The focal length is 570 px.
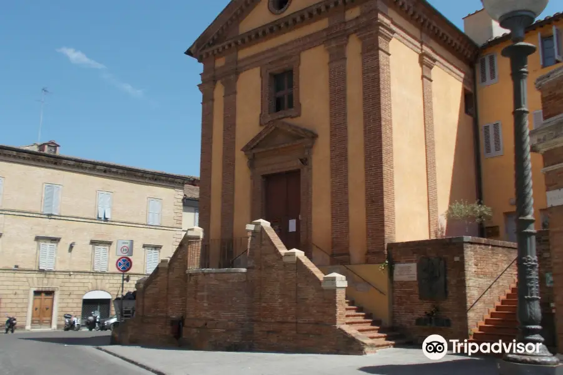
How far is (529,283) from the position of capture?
6.74 m

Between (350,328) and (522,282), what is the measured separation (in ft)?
22.2

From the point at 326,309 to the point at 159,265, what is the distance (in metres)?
6.16

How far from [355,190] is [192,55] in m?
8.86

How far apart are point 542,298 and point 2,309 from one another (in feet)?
91.0

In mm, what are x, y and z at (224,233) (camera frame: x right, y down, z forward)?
(-1858, 1509, 18766)

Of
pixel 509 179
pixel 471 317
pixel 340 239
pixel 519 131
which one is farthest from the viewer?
pixel 509 179

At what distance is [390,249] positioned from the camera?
1475 cm

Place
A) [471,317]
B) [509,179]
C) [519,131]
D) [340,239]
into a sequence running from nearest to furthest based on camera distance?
[519,131], [471,317], [340,239], [509,179]

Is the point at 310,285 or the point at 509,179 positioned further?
the point at 509,179

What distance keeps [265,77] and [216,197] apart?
14.2ft

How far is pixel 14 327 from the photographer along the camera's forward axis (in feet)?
96.8

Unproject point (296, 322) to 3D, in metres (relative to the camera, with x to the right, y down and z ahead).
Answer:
(0.36, 3.26, 13.84)

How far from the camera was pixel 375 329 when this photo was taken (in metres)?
13.9

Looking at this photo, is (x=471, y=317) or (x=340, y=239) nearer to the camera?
(x=471, y=317)

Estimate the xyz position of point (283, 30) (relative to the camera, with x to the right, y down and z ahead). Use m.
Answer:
(0.07, -5.07, 18.52)

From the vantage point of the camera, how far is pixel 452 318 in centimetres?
1316

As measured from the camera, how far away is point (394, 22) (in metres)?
16.9

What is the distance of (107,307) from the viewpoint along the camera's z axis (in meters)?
34.8

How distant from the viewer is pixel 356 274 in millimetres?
15258

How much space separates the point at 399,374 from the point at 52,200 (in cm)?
2793

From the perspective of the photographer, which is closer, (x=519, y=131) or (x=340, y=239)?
(x=519, y=131)

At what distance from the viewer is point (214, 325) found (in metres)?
15.2
